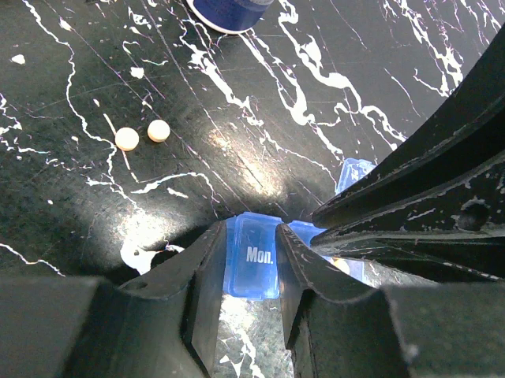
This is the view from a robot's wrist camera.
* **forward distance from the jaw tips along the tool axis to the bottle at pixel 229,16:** 9.9 centimeters.
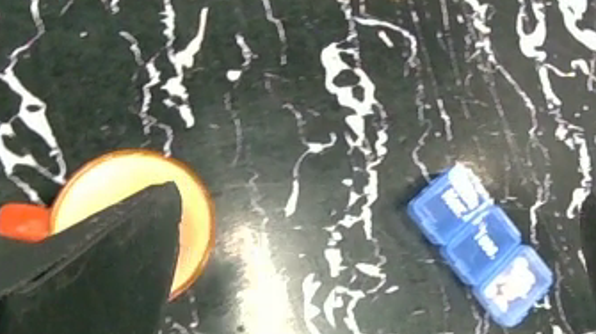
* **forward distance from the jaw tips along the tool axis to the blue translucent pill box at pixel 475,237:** 10.7 centimeters.
